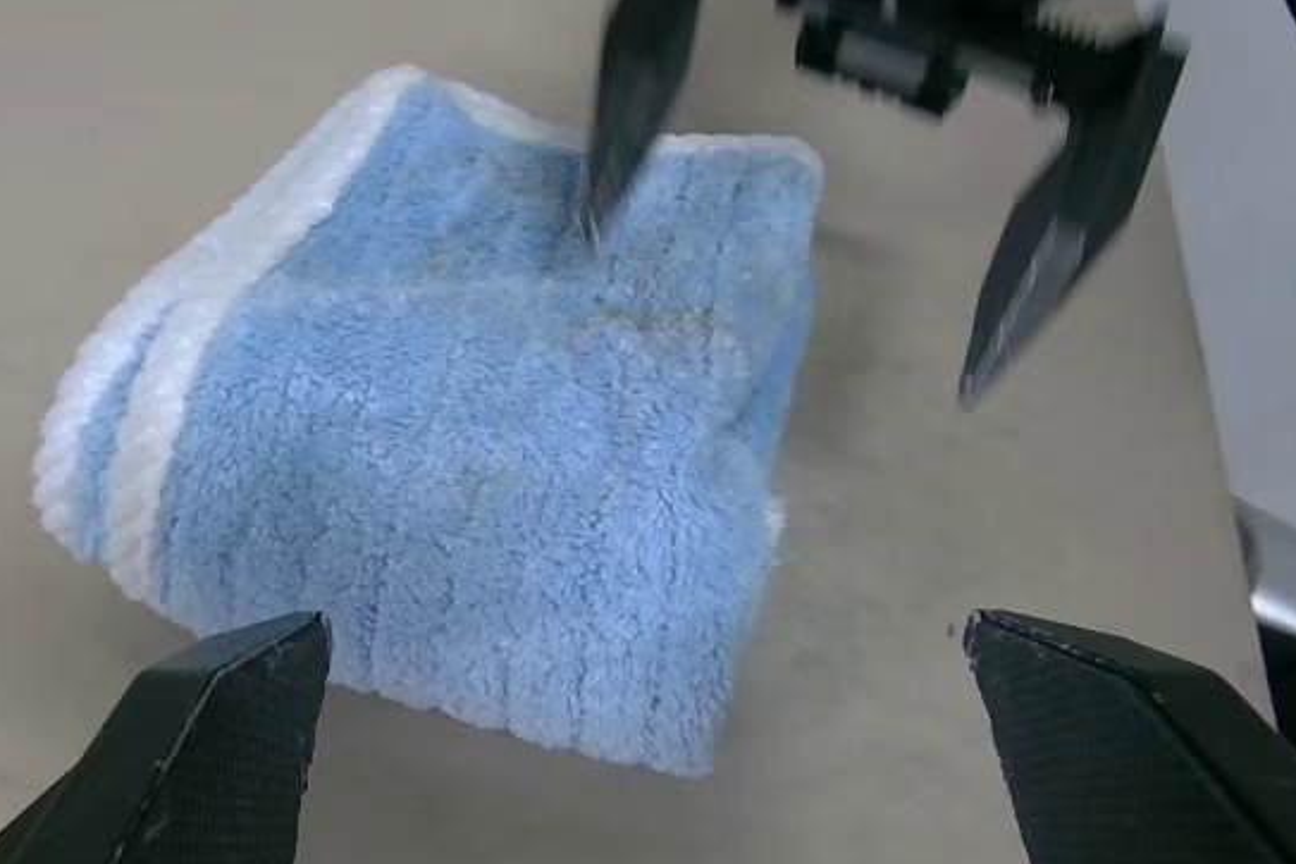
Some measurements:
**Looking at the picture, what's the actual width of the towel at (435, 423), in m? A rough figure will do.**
That'd be about 0.11 m.

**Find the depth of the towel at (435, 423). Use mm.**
Estimated at 148 mm.

